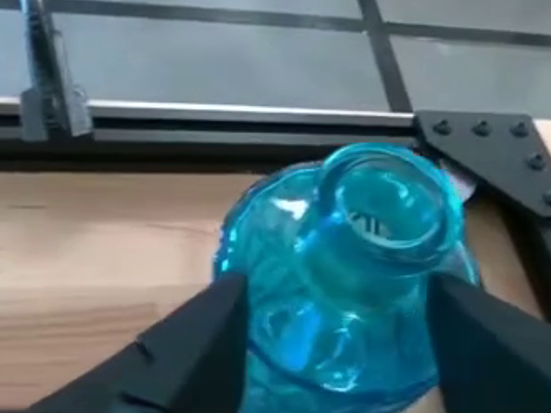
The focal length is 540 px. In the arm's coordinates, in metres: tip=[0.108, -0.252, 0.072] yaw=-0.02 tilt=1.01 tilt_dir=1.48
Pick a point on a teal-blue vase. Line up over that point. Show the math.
Teal-blue vase: at (349, 277)
Where the gripper would land: (342, 293)
Offset right in the image ≈ 0.000 m
Offset up in the image ≈ -0.001 m
Image right, in the arm's axes = (cos(yaw), sin(yaw)) = (cos(-0.02), sin(-0.02)) = (1.000, -0.020)
Image up, in the arm's axes = (-sin(yaw), cos(yaw)) = (0.020, 1.000)
Move = offset right * image right + offset up * image up = 0.000 * (1.000, -0.020) + (-0.001) * (0.020, 1.000) = (0.000, -0.001) m
New position = tip + move = (0.108, -0.252) + (0.000, -0.001) = (0.108, -0.253) m
Distance to move = sqrt(0.000^2 + (-0.001)^2) = 0.001 m
Lined up already (within 0.02 m)? 0.001 < 0.02, so yes
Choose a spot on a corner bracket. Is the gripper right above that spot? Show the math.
Corner bracket: at (505, 153)
Where the gripper would land: (342, 293)
Offset right in the image ≈ 0.096 m
Offset up in the image ≈ 0.114 m
Image right, in the arm's axes = (cos(yaw), sin(yaw)) = (cos(-0.02), sin(-0.02)) = (1.000, -0.020)
Image up, in the arm's axes = (-sin(yaw), cos(yaw)) = (0.020, 1.000)
Move = offset right * image right + offset up * image up = 0.096 * (1.000, -0.020) + 0.114 * (0.020, 1.000) = (0.098, 0.112) m
New position = tip + move = (0.108, -0.252) + (0.098, 0.112) = (0.206, -0.140) m
Distance to move = sqrt(0.098^2 + 0.112^2) = 0.149 m
Lined up (within 0.02 m)? 0.149 >= 0.02, so no
